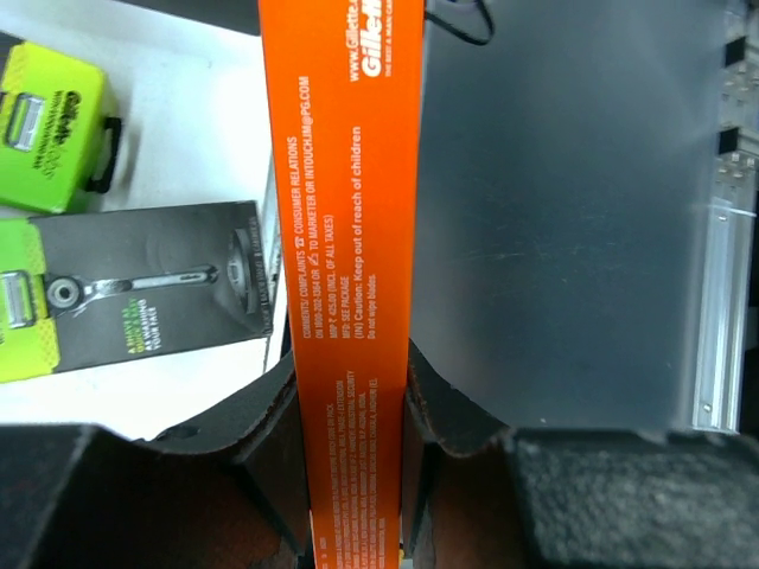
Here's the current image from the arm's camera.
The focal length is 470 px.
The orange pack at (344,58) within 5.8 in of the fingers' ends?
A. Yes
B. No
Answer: A.
